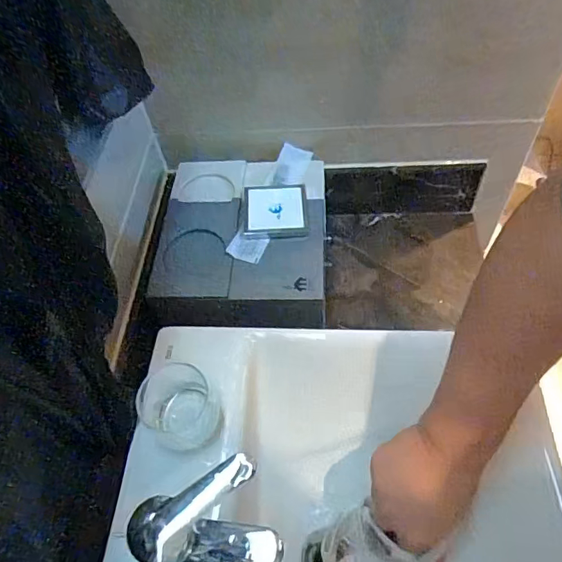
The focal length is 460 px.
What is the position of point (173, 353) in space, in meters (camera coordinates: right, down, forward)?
(-0.126, 0.086, 0.545)

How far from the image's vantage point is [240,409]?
537 mm

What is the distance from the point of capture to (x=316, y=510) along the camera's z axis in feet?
1.736

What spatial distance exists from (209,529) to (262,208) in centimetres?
40.7

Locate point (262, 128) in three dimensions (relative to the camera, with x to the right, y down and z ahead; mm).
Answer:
(-29, -231, 702)

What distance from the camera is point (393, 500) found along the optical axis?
1.362 ft

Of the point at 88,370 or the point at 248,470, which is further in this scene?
the point at 88,370

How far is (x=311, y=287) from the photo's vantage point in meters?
0.590

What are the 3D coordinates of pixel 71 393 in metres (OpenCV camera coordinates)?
(-0.270, 0.145, 0.597)

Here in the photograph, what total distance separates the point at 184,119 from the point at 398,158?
13.48 inches

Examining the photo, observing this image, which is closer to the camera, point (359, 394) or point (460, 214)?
point (359, 394)

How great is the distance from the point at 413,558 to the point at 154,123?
626 millimetres

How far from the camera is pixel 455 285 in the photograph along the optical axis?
2.412 ft

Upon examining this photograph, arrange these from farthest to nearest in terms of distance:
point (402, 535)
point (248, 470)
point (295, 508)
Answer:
point (295, 508), point (402, 535), point (248, 470)

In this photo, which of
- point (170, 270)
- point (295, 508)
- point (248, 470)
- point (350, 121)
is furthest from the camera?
point (350, 121)

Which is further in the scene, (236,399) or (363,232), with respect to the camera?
(363,232)

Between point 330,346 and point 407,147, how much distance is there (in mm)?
373

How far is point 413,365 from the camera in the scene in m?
0.547

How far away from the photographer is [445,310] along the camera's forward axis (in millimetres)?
718

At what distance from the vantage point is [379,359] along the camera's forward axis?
0.551 meters

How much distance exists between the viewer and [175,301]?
594 millimetres

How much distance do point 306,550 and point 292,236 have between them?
37.8 centimetres

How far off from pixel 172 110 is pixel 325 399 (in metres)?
0.452
